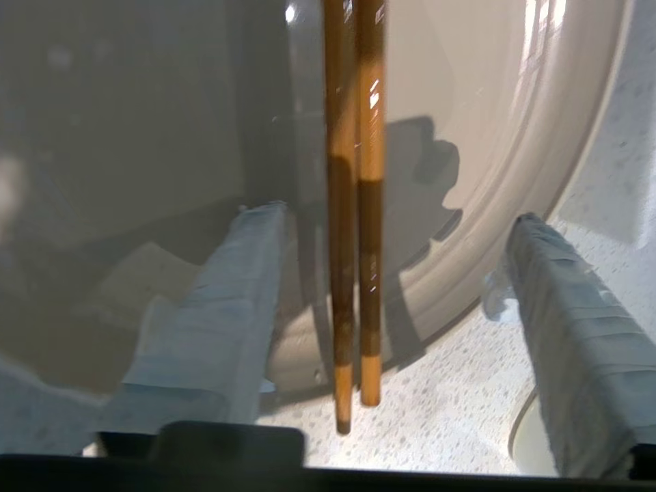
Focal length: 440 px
Depth to the surface at (474, 184), please. -> 0.176 m
Any counter in view? -> yes
Does the surface at (472, 459) appear closer to the camera than the surface at (424, 261) in this picture? -> no
